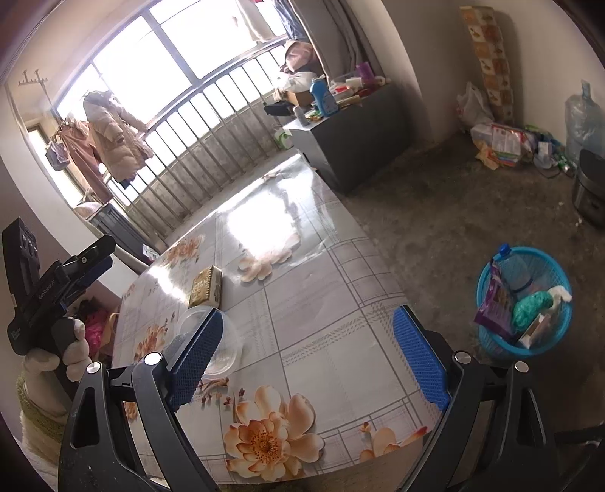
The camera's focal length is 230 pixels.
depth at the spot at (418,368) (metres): 0.077
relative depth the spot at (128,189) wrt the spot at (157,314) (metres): 1.482
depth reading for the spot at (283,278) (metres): 0.303
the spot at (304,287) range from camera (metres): 0.277
